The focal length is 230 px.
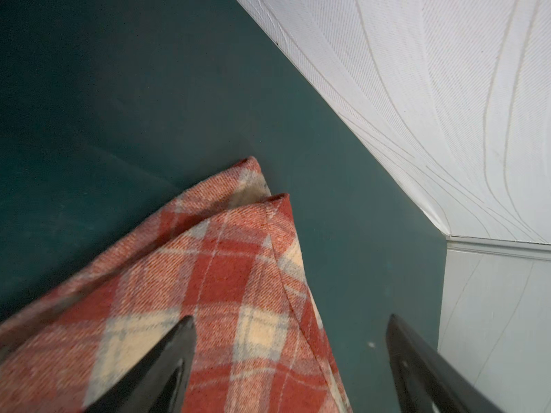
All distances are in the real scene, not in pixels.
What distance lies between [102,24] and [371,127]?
0.984 feet

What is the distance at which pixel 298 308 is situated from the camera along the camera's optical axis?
0.224 m

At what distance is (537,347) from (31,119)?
0.795m

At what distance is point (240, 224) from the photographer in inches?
7.49

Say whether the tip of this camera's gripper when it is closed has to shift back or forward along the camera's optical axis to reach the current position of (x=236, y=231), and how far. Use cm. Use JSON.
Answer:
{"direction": "forward", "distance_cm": 9.4}

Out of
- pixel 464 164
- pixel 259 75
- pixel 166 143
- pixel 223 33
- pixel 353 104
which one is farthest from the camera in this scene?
pixel 464 164

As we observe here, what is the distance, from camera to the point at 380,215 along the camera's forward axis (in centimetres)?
36.4

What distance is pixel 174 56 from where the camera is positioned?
179 mm

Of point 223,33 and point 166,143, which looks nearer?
point 166,143

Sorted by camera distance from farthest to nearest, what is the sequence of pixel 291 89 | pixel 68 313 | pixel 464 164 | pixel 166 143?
pixel 464 164 > pixel 291 89 > pixel 166 143 > pixel 68 313

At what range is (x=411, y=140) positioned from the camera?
1.039 feet

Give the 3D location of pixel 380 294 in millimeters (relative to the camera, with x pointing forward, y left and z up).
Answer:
(361, -167, -130)

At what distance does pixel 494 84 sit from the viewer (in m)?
0.204

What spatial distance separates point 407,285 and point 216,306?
38.2 cm

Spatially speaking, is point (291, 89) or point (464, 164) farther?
point (464, 164)

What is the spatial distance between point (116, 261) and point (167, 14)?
169 millimetres

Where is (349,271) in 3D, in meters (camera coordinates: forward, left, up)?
(0.312, -0.101, -0.083)

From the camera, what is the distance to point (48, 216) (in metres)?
0.140

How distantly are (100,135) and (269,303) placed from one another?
0.171 meters

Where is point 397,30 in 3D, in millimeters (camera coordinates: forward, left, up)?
(195, -109, 146)

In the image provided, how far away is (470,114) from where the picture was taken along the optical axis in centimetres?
24.3

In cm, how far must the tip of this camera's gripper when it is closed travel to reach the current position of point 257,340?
12.8

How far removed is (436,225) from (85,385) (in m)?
0.623

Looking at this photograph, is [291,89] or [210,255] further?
[291,89]

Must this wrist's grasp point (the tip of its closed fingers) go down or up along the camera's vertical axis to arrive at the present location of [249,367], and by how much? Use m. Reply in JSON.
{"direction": "down", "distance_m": 0.080}

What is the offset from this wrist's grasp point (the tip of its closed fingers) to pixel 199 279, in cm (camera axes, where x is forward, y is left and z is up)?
(8.3, 6.2, -0.2)

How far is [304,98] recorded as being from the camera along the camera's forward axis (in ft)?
0.856
